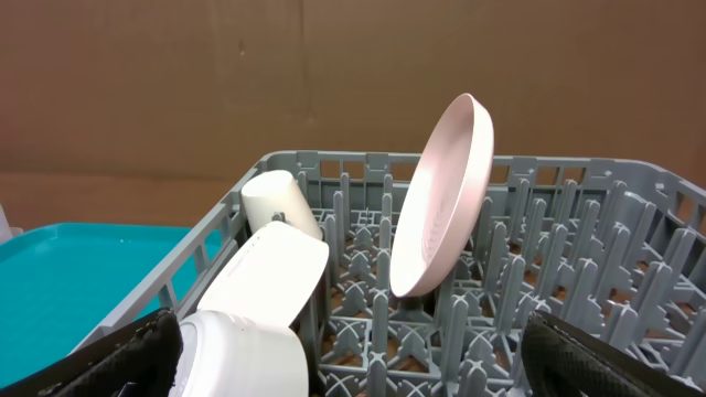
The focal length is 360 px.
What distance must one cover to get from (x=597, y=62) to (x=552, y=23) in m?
0.09

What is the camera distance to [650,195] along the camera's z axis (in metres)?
0.42

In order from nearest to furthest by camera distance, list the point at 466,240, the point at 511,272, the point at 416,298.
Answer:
the point at 466,240
the point at 511,272
the point at 416,298

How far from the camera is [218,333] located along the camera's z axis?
0.526 feet

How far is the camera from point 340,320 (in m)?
0.32

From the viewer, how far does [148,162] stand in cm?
68.8

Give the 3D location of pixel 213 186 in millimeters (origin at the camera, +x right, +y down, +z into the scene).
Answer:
(-248, -18, 649)

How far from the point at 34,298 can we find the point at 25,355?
3.66 inches

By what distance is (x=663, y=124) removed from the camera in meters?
0.52

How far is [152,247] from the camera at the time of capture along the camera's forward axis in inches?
18.38

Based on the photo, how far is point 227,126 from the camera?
628 millimetres

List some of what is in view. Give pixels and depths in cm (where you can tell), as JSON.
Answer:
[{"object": "bowls", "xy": [270, 275], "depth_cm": 25.8}, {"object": "plate", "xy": [448, 199]}, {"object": "cup", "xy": [280, 204], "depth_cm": 36.9}]

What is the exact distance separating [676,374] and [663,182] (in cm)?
22.9

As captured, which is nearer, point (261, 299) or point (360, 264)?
point (261, 299)

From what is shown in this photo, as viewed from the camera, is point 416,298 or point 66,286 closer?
point 416,298

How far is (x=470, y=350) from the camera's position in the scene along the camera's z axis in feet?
0.91

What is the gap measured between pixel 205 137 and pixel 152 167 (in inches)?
5.50

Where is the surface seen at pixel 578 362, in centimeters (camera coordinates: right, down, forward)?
(4.7, 3.4, 7.2)
